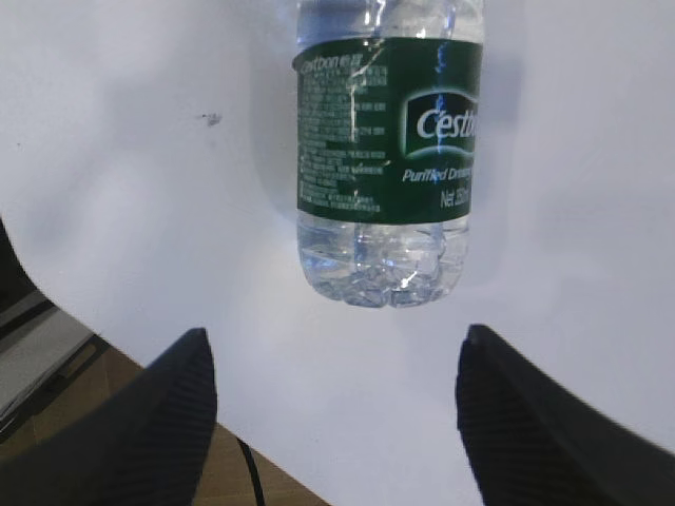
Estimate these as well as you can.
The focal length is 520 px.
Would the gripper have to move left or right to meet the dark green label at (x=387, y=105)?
right
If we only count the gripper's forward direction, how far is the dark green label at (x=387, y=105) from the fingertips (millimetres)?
51 millimetres
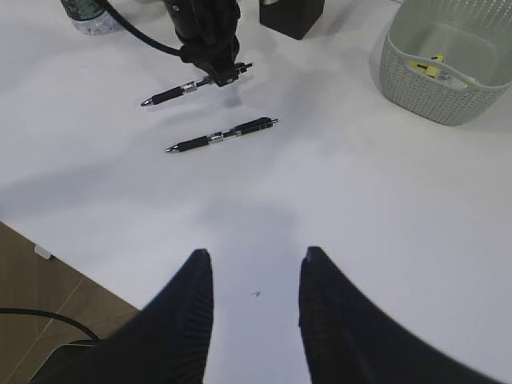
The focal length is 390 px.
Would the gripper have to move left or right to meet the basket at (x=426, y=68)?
right
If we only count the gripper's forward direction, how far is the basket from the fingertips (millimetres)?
372 millimetres
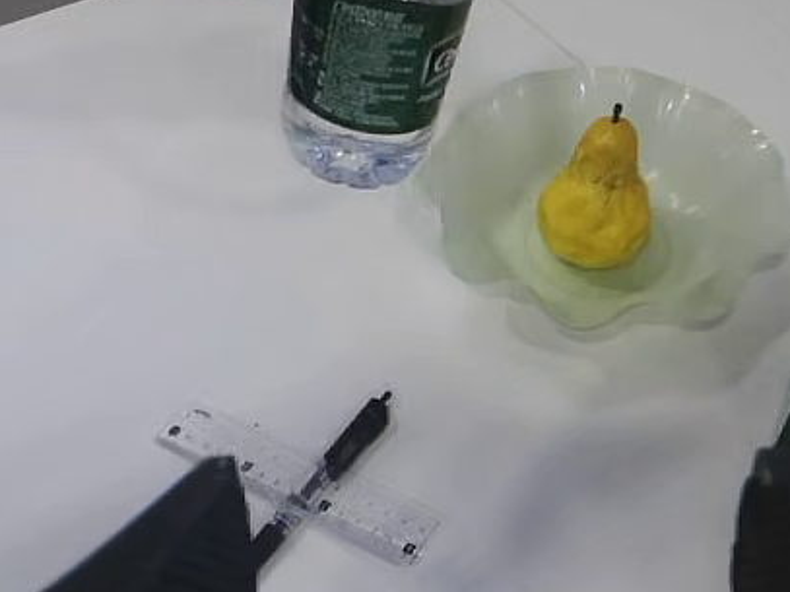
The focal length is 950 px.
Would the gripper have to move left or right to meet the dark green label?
left
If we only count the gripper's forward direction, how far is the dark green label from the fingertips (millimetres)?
219 millimetres
